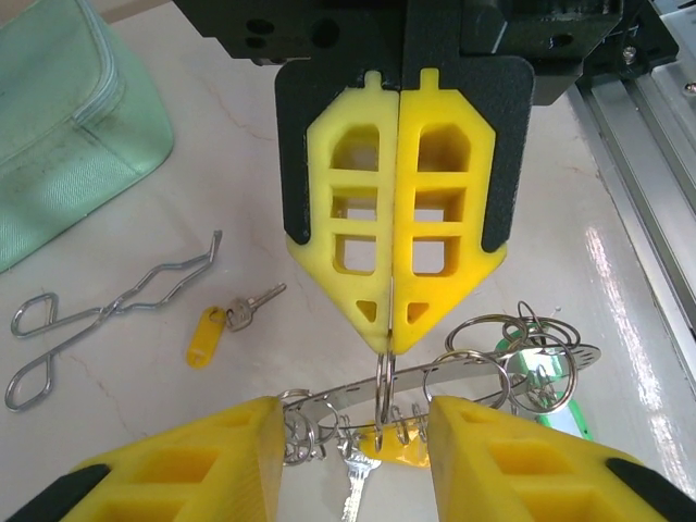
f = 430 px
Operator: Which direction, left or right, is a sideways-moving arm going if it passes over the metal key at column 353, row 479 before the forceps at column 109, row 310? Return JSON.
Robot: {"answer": "left"}
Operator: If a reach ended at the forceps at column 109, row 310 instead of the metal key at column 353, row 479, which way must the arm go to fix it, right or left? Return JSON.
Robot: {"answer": "right"}
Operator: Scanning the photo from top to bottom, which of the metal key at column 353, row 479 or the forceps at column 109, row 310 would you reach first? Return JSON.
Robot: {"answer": "the forceps"}
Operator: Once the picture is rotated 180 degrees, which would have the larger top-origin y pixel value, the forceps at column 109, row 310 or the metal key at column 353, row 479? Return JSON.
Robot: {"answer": "the forceps"}
